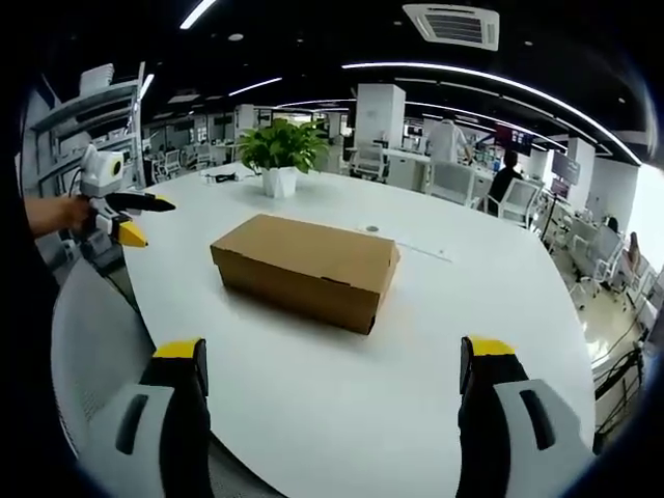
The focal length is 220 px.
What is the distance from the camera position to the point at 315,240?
1.233ft

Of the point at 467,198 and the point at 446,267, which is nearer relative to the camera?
the point at 446,267

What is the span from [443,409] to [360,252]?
0.887 feet

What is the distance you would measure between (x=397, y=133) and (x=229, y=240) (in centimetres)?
590.5

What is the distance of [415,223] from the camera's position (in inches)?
27.65

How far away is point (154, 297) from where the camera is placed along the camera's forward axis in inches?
13.06

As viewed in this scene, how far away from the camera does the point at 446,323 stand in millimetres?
331

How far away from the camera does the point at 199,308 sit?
33.2 cm

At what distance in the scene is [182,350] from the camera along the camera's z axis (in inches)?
3.09

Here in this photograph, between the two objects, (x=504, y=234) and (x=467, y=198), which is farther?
(x=467, y=198)

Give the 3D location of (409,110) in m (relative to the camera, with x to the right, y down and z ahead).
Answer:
(2.329, -4.145, 5.496)

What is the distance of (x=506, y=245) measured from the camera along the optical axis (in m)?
0.600

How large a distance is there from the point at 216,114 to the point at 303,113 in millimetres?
2961

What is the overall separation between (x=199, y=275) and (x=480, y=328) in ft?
1.884

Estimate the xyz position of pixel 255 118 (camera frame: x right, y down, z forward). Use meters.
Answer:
(-2.512, -4.118, 5.928)

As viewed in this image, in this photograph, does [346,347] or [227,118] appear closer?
[346,347]

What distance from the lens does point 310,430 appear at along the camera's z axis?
0.183 meters

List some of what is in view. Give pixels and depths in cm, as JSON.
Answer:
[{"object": "box", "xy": [306, 269], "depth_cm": 30.5}]
